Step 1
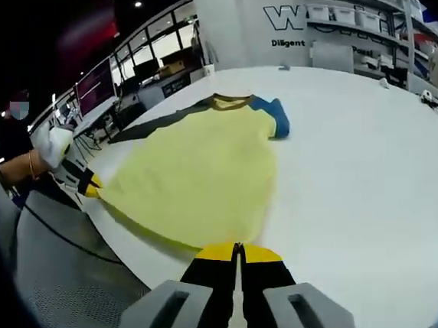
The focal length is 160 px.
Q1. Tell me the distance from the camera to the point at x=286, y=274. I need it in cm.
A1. 6.1 centimeters

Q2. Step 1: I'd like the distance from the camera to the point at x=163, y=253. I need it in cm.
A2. 19.3 centimeters

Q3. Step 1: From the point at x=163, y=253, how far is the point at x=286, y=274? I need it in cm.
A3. 18.8 centimeters

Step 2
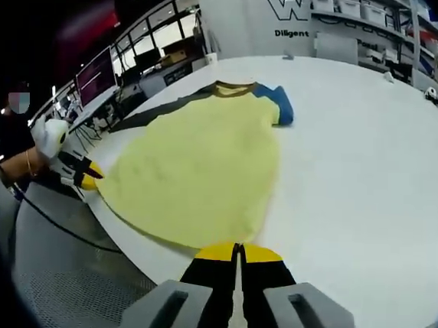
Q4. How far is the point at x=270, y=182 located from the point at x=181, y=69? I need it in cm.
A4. 258.0 centimeters

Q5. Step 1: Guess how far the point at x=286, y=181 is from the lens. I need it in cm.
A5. 25.2 centimeters

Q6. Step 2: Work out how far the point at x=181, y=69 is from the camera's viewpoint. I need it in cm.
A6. 219.0 centimeters

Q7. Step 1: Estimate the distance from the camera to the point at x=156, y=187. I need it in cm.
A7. 26.5 centimeters

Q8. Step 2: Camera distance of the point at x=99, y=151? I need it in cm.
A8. 46.6 centimeters

